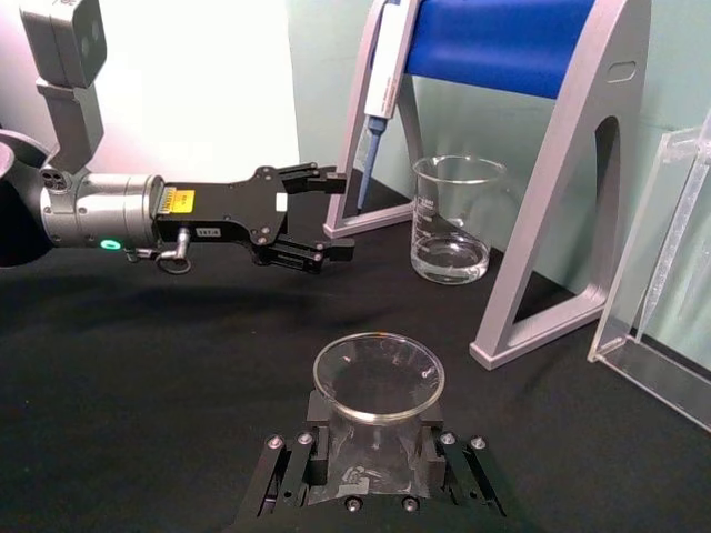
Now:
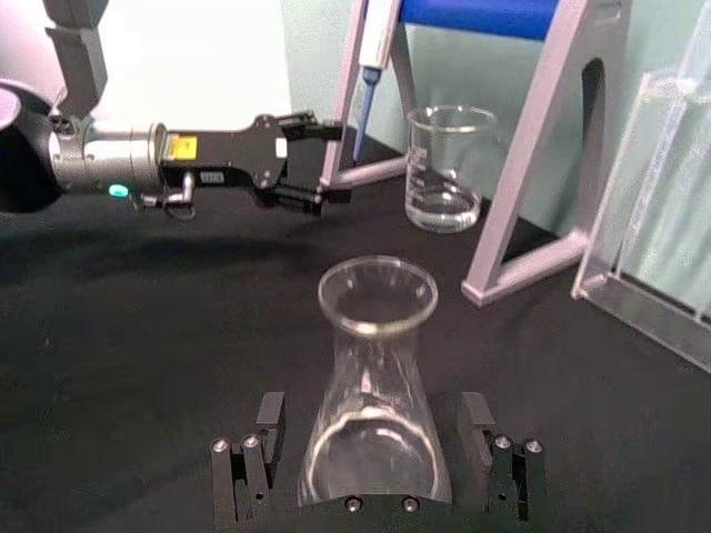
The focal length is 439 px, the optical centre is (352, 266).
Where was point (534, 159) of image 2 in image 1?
[548, 218]
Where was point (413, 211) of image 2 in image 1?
[419, 261]
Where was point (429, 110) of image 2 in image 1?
[436, 160]
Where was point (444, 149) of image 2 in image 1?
[452, 198]
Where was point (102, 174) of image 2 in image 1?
[94, 229]
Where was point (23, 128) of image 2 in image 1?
[15, 180]
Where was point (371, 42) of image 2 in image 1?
[377, 93]
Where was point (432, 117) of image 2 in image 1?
[439, 166]
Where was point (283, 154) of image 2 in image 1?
[283, 208]
